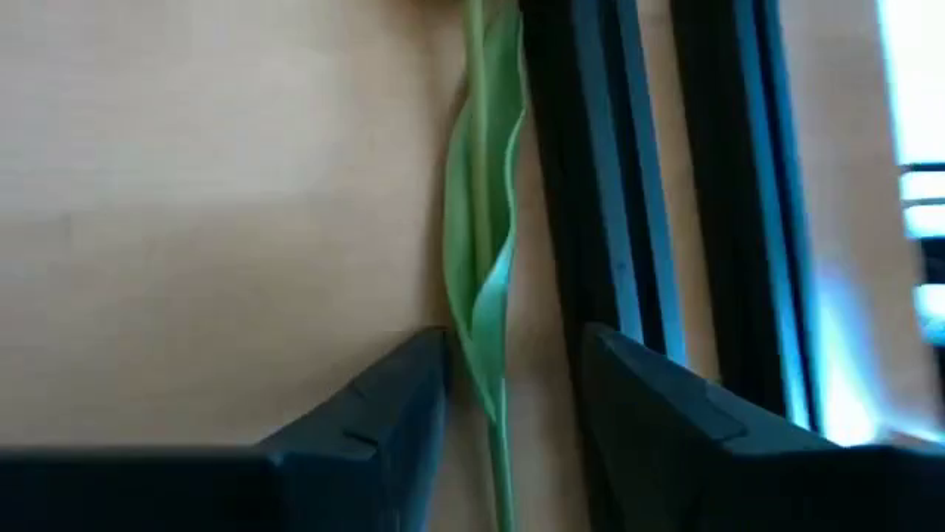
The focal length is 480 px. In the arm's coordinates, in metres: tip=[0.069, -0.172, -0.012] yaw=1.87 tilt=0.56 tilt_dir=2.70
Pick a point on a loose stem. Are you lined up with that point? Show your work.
Loose stem: at (482, 192)
Going straight down, the gripper lands at: (516, 346)
Offset right in the image ~ -0.013 m
Offset up in the image ~ 0.033 m
Image right, in the arm's axes = (cos(yaw), sin(yaw)) = (cos(1.87), sin(1.87)) = (-0.295, 0.956)
Image up, in the arm's axes = (-sin(yaw), cos(yaw)) = (-0.956, -0.295)
Move = offset right * image right + offset up * image up = -0.013 * (-0.295, 0.956) + 0.033 * (-0.956, -0.295) = (-0.028, -0.022) m
New position = tip + move = (0.069, -0.172) + (-0.028, -0.022) = (0.041, -0.194) m
Distance to move = sqrt((-0.028)**2 + (-0.022)**2) = 0.036 m
Lined up (within 0.02 m)? 0.036 >= 0.02, so no
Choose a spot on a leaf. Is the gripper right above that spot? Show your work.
Leaf: at (461, 222)
Going straight down, the gripper lands at: (516, 346)
Offset right in the image ~ -0.016 m
Offset up in the image ~ 0.027 m
Image right, in the arm's axes = (cos(yaw), sin(yaw)) = (cos(1.87), sin(1.87)) = (-0.295, 0.956)
Image up, in the arm's axes = (-sin(yaw), cos(yaw)) = (-0.956, -0.295)
Move = offset right * image right + offset up * image up = -0.016 * (-0.295, 0.956) + 0.027 * (-0.956, -0.295) = (-0.021, -0.023) m
New position = tip + move = (0.069, -0.172) + (-0.021, -0.023) = (0.048, -0.195) m
Distance to move = sqrt((-0.021)**2 + (-0.023)**2) = 0.031 m
Lined up (within 0.02 m)? 0.031 >= 0.02, so no
